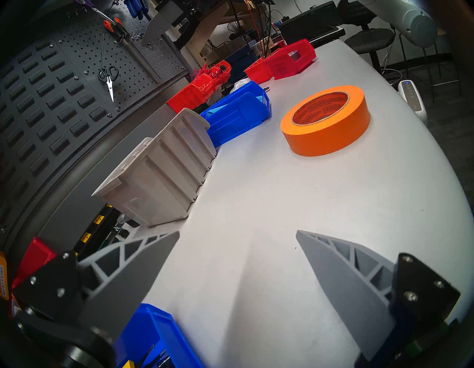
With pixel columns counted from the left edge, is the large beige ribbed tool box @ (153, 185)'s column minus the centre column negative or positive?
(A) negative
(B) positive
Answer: (A)
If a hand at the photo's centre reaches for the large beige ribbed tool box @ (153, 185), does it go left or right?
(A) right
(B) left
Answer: (B)
